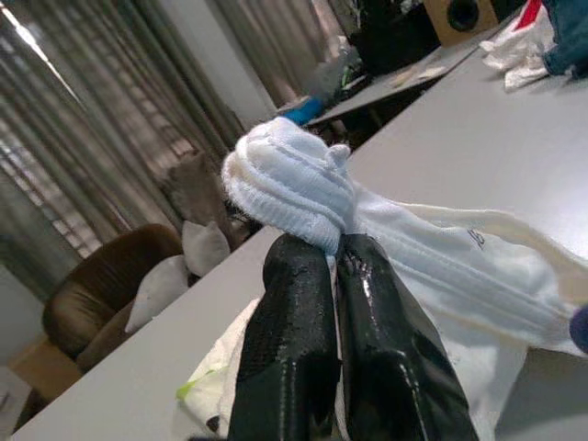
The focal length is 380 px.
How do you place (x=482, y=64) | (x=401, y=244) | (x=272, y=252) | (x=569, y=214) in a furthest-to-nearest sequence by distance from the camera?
(x=482, y=64) → (x=569, y=214) → (x=401, y=244) → (x=272, y=252)

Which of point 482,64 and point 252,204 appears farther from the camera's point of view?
point 482,64

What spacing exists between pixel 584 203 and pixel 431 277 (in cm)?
27.9

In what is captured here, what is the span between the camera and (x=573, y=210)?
1.036 ft

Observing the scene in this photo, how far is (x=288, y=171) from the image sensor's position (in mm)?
85

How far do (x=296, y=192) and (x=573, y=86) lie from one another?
585 mm

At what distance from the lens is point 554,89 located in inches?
20.43

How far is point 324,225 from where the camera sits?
0.287ft

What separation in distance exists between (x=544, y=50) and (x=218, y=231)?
0.990 meters

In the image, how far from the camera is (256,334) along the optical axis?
63mm

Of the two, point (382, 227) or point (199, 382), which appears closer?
point (382, 227)

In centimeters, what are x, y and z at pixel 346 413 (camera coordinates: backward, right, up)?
(-6.6, 0.9, -3.4)

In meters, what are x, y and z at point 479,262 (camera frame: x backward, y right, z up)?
(-0.137, 0.068, -0.014)

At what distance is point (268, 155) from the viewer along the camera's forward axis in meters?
0.084

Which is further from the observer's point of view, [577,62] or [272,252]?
[577,62]

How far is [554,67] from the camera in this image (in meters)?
0.529

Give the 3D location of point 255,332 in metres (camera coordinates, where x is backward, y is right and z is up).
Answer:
(-0.064, -0.007, -0.019)

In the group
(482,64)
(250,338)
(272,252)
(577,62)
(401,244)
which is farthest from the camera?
(482,64)

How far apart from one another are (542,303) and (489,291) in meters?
0.034

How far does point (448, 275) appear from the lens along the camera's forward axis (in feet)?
0.423

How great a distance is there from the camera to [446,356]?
6.5cm

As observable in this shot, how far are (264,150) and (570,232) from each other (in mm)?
317

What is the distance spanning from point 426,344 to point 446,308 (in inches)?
3.09
